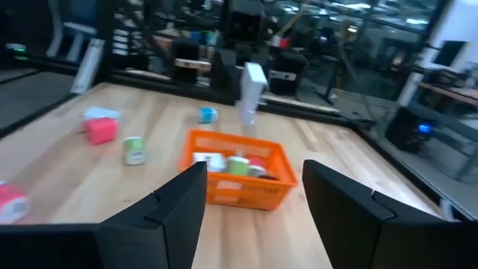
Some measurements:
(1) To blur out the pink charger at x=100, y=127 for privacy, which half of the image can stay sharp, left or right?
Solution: right
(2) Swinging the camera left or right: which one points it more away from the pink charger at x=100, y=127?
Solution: right
